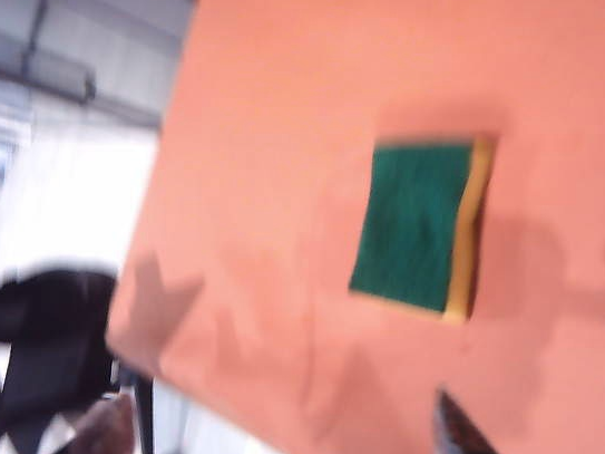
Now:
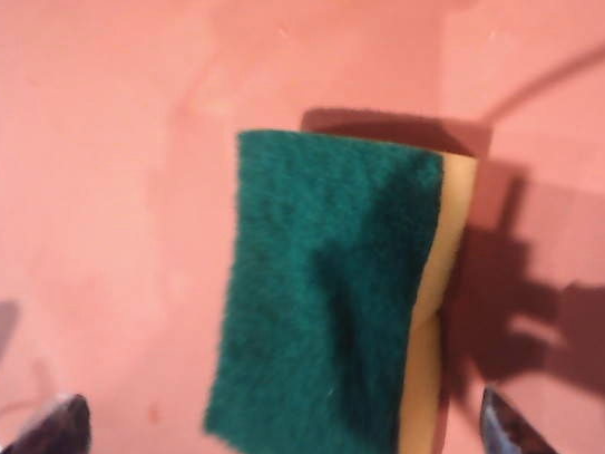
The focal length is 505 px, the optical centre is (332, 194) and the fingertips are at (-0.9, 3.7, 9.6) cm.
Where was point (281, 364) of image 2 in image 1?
[393, 245]
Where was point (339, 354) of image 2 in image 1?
[421, 239]
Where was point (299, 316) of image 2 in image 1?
[402, 223]
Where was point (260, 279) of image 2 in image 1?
[382, 209]
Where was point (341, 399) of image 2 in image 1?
[422, 259]
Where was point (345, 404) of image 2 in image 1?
[425, 259]
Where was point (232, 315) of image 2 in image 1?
[366, 229]
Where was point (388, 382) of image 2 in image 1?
[445, 250]
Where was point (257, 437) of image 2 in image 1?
[379, 282]
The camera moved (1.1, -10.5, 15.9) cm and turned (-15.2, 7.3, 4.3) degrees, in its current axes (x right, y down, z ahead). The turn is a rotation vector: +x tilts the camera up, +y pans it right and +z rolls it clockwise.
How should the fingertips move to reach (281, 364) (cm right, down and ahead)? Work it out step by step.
Same point in image 1: (393, 245)
Lens distortion: small
Corrected for the turn = (393, 245) rotated by (15.2, -7.3, -4.3) degrees = (327, 108)
Disparity in y = 108 - 364 = -256 px
Pixels from centre = 108 - 194 = -86 px
Depth = (focal length × move down - pixels from centre × move ahead) / disparity = (505 × (-10.5) - (-86) × 15.9) / (-256) = (-5302.5 - (-1367.4)) / (-256) = -3935.1 / (-256) = 15.4 cm
Right of the camera = (x - centre x) × depth / focal length = (281 - 332) × 15.4 / 505 = -1.6 cm
Down from the camera = (y - centre y) × depth / focal length = (364 - 194) × 15.4 / 505 = 5.2 cm
From the fingertips = (right, down, depth) - fingertips = (-1.6, 5.2, 15.4) - (-0.9, 3.7, 9.6) = (-0.7, 1.5, 5.8) cm
Is that point where the fingertips would close? no
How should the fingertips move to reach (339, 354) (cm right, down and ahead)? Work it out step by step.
Same point in image 1: (421, 239)
Lens distortion: small
Corrected for the turn = (421, 239) rotated by (15.2, -7.3, -4.3) degrees = (354, 100)
Disparity in y = 100 - 354 = -254 px
Pixels from centre = 100 - 194 = -94 px
Depth = (focal length × move down - pixels from centre × move ahead) / disparity = (505 × (-10.5) - (-94) × 15.9) / (-254) = (-5302.5 - (-1494.6)) / (-254) = -3807.9 / (-254) = 15.0 cm
Right of the camera = (x - centre x) × depth / focal length = (339 - 332) × 15.0 / 505 = 0.2 cm
Down from the camera = (y - centre y) × depth / focal length = (354 - 194) × 15.0 / 505 = 4.8 cm
From the fingertips = (right, down, depth) - fingertips = (0.2, 4.8, 15.0) - (-0.9, 3.7, 9.6) = (1.1, 1.1, 5.4) cm
Is that point where the fingertips would close? no
